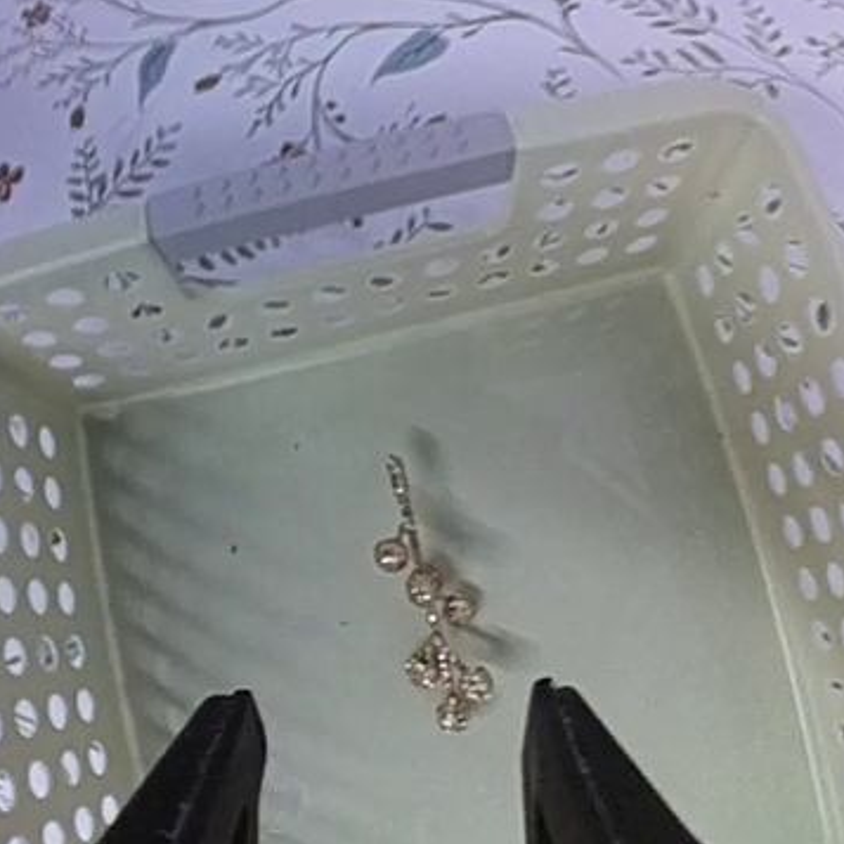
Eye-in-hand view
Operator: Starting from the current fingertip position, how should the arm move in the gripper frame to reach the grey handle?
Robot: right by 0.2 centimeters / up by 4.4 centimeters / forward by 9.9 centimeters
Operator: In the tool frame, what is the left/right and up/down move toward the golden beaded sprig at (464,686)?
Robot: right by 2.3 centimeters / down by 8.9 centimeters
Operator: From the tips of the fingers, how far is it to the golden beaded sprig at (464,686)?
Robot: 12.0 centimeters
